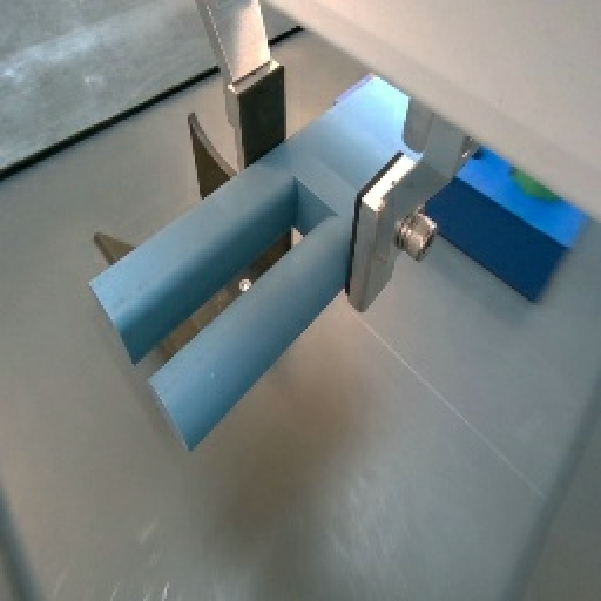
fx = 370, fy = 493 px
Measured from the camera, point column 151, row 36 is 17.9 inches away.
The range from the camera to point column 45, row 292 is 12.1 inches.
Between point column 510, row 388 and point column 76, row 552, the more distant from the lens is point column 510, row 388.
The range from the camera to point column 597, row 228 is 14.0 inches.
